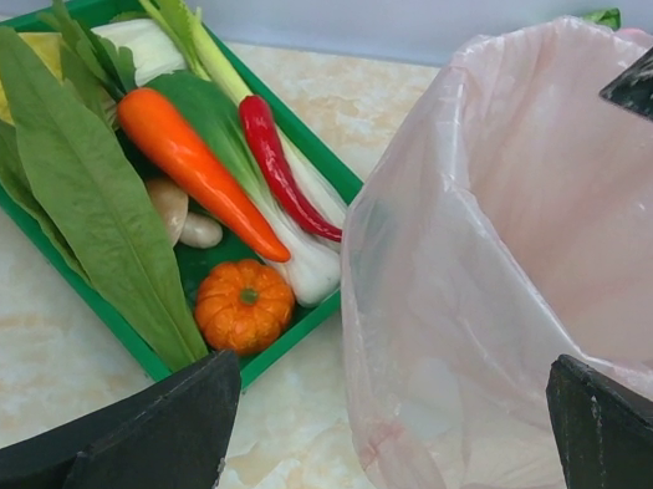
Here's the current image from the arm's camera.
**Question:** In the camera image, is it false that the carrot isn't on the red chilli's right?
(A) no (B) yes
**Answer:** (A)

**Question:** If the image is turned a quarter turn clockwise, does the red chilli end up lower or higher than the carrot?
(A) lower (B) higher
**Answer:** (A)

